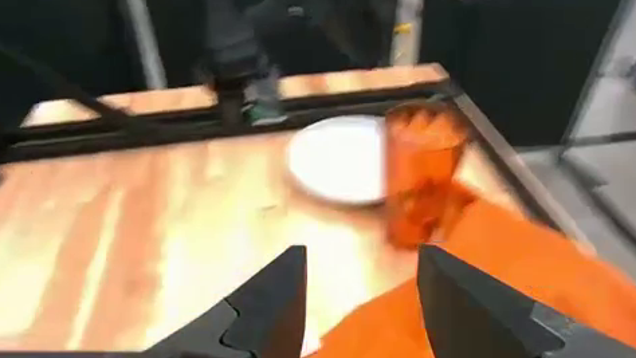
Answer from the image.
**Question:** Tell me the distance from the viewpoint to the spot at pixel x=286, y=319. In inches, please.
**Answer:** 2.9 in.

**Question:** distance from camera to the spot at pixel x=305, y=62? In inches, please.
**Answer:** 59.4 in, roughly.

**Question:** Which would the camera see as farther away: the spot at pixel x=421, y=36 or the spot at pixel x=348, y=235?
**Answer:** The spot at pixel x=421, y=36 is further.

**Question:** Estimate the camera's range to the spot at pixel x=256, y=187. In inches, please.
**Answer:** About 23.9 in.

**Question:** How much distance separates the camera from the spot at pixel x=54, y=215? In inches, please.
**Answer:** 22.4 in, roughly.

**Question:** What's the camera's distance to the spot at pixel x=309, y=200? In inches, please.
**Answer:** Approximately 22.9 in.

